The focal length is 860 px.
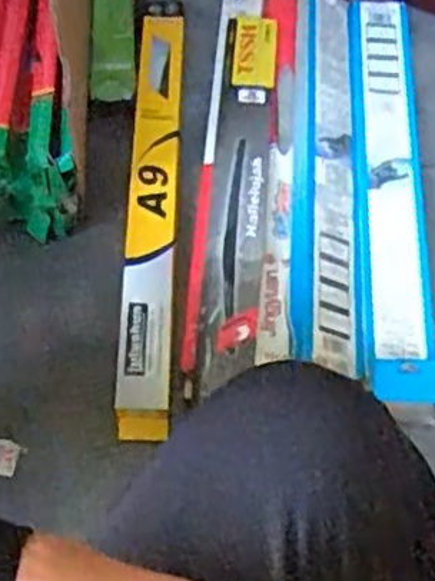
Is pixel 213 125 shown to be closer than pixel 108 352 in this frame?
No

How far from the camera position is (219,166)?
3.105 feet

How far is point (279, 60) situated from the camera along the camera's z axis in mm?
1018

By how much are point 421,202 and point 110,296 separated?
365mm

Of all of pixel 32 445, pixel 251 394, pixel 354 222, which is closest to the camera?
pixel 251 394

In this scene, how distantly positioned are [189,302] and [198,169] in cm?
18.7

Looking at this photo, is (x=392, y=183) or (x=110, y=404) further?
(x=392, y=183)

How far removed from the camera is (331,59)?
3.230 feet

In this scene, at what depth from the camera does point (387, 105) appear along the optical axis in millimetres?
1012

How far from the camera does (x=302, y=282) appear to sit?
887mm

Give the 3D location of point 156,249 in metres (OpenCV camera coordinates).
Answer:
(-0.066, -0.044, 0.920)

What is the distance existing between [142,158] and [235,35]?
204 millimetres

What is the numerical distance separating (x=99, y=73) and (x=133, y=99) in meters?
0.051

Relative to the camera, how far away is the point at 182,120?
1000 mm

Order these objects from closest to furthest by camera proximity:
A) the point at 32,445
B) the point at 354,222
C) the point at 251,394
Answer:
the point at 251,394, the point at 32,445, the point at 354,222

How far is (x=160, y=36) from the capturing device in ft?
3.300

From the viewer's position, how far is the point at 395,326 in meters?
0.869

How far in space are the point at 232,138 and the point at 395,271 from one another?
230mm

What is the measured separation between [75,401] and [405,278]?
0.358 meters

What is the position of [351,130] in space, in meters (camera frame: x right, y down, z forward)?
(0.146, -0.175, 0.943)

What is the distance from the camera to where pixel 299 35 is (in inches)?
39.19

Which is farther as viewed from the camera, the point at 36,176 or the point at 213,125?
the point at 213,125

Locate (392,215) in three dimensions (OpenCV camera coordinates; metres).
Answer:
(0.186, -0.081, 0.930)
